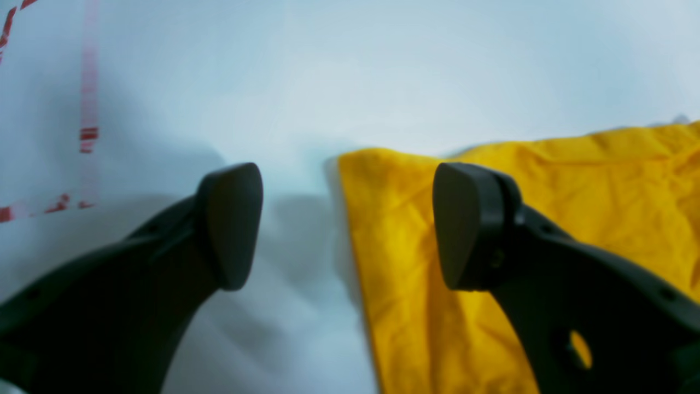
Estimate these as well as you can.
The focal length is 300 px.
- So is the surface at <289, 357> further from the camera than 100 mm, would you say? (Y/N)
- Y
- How far back from the lens is the surface at <493, 84> (millimeters)?
- About 162 mm
- I need to know which is nearer the camera, the surface at <473, 241> or the surface at <106, 214>.
- The surface at <473, 241>
- Measure the surface at <289, 357> to the surface at <106, 214>, straight line. (Unit: millimeters)
- About 120 mm
- i need the depth for the surface at <446, 52>
(Unit: millimeters)
- About 166 mm
